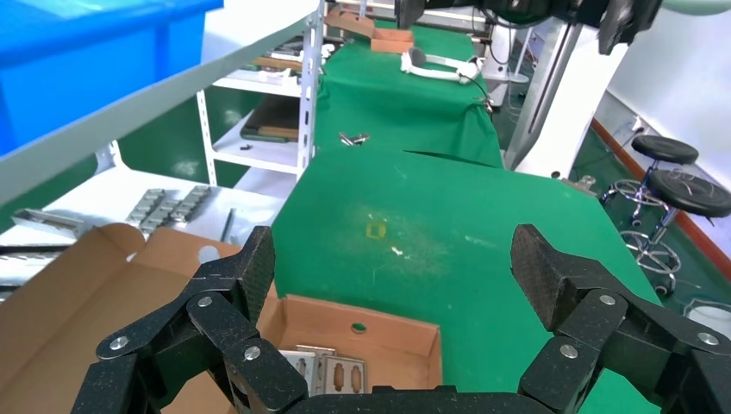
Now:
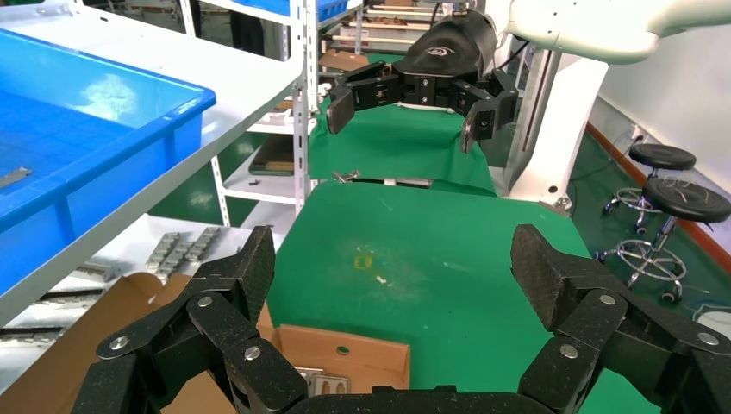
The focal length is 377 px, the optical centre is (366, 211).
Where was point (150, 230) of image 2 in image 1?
[130, 184]
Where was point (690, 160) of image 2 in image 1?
[692, 154]
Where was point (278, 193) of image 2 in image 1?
[272, 159]
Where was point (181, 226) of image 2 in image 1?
[166, 183]
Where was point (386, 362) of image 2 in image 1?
[409, 344]
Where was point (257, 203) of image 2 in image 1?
[248, 168]
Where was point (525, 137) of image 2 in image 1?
[532, 119]
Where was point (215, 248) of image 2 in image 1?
[204, 209]
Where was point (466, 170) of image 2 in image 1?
[476, 145]
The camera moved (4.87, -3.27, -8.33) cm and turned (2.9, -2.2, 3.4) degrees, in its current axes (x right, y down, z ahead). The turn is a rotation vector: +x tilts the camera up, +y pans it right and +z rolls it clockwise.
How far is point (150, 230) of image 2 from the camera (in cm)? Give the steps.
Same point in image 1: (130, 184)
Lens distortion: small
Without the rotation = (130, 184) rotated by (-2.9, 2.2, -3.4) degrees = (149, 217)
Shift in y = 217 − 230 = -13 px
Pixels from centre = 217 − 211 = 6 px
Depth = (focal length × move down − pixels from centre × move ahead) / shift = (377 × (-3.27) − 6 × (-8.33)) / (-13) = (-1232.79 − (-49.98)) / (-13) = -1182.81 / (-13) = 91.0 cm
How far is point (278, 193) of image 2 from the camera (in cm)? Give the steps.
Same point in image 1: (272, 159)
Lens distortion: small
Without the rotation = (272, 159) rotated by (-2.9, 2.2, -3.4) degrees = (285, 184)
Shift in y = 184 − 193 = -9 px, too small to triangulate
Estimated depth ≈ 168.9 cm
